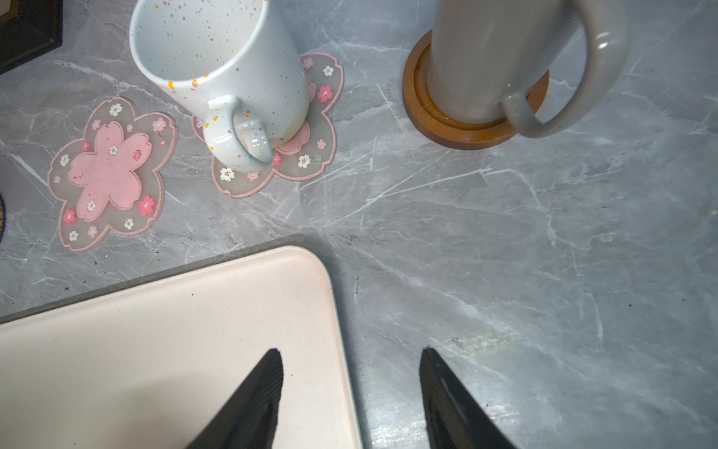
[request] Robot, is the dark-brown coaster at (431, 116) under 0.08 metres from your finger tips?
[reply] no
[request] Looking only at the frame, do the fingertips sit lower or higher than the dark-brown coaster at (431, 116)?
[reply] lower
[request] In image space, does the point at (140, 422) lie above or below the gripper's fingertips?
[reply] below
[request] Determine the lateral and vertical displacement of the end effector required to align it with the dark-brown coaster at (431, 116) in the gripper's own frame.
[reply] right by 0.067 metres, then up by 0.064 metres
